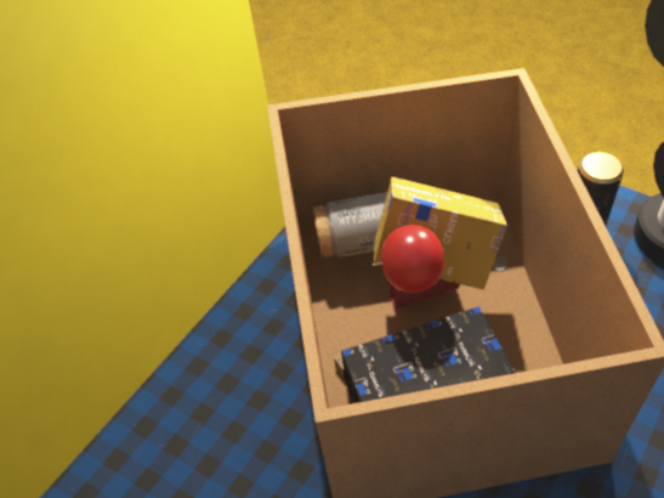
Operator: What's the distance from my viewpoint to the jar at <348, 225>?
Robot: 34.0 in
Operator: Is point <618, 343> farther from the camera than the box at <452, 224>? (yes/no)
Robot: No
Operator: Point <441, 481> is how far from the camera?
Robot: 27.7 in
Operator: Which one is farther, camera-wise: point <220, 101> or point <515, 137>?
Robot: Point <220, 101>
Operator: For this image, determine the depth of point <441, 151>.
Robot: 35.4 in
Operator: how much farther is point <639, 63> compared to point <191, 475>
Robot: 74.4 in
Operator: How far is the box at <452, 224> from the jar at <348, 225>?
Robot: 5.8 in
